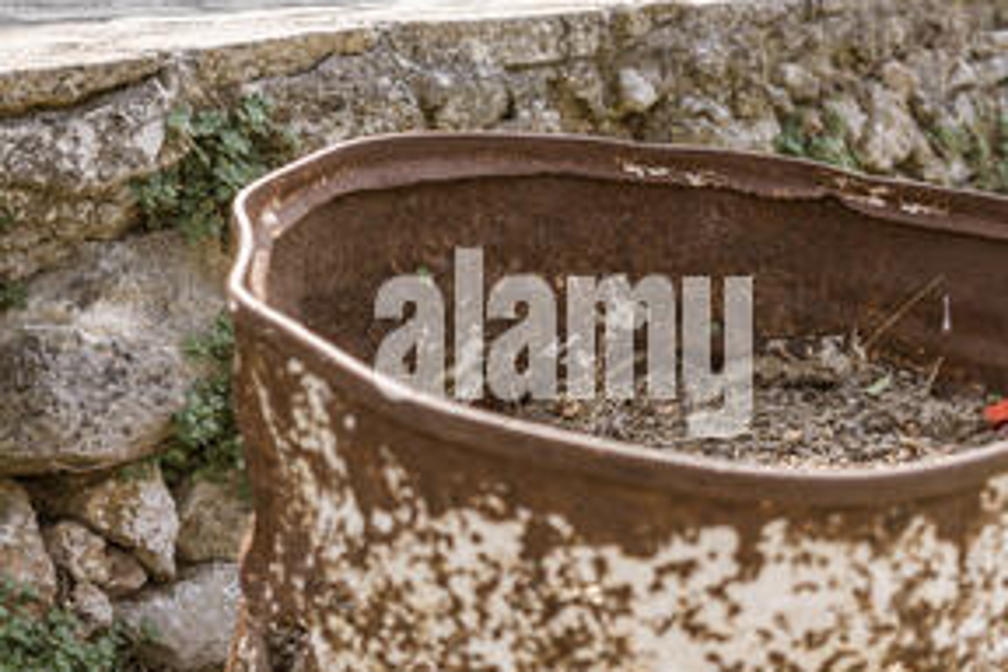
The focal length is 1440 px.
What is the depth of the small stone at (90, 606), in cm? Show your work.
Edge pixels: (70, 588), (114, 626)
True size ~ 8.7 cm
Size in the image = sqrt((114 - 70)**2 + (626 - 588)**2) = 58 px
Distance = focal length * true size / size in the image = 1440 * 8.7 / 58 = 216.0 cm
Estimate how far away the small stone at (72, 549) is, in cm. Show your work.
Edge pixels: (45, 528), (107, 579)
True size ~ 11.8 cm
Size in the image = sqrt((107 - 45)**2 + (579 - 528)**2) = 80 px
Distance = focal length * true size / size in the image = 1440 * 11.8 / 80 = 212.4 cm
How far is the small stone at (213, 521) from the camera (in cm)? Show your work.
Edge pixels: (213, 477), (213, 562)
True size ~ 13.5 cm
Size in the image = 562 - 477 = 85 px
Distance = focal length * true size / size in the image = 1440 * 13.5 / 85 = 228.7 cm
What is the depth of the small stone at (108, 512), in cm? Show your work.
Edge pixels: (31, 486), (176, 572)
True size ~ 25.5 cm
Size in the image = sqrt((176 - 31)**2 + (572 - 486)**2) = 169 px
Distance = focal length * true size / size in the image = 1440 * 25.5 / 169 = 217.3 cm
